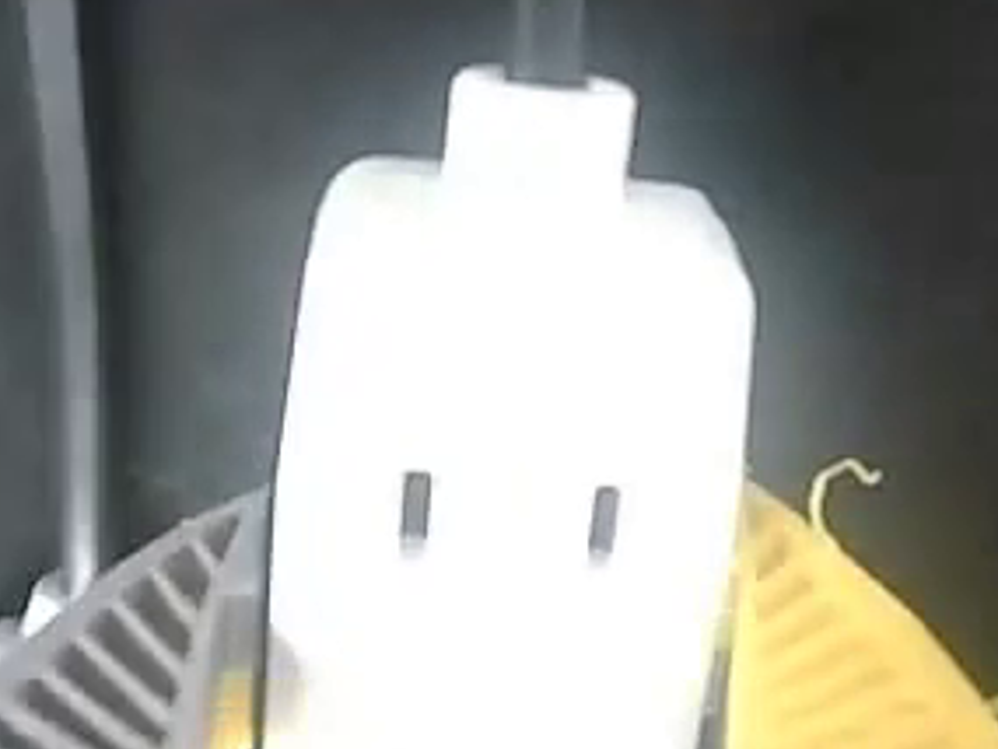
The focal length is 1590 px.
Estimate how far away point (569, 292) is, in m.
0.112
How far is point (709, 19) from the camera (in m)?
0.133
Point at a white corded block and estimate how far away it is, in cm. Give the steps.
Position in the image: (520, 358)
Endpoints: (278, 469), (738, 507)
Span in pixels = sqrt((738 - 278)^2 + (507 - 469)^2) = 462 px
Physical span ≈ 3.4 cm
Distance = focal length * physical span / span in pixels = 1590 * 3.4 / 462 = 11.7 cm
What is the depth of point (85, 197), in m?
0.137
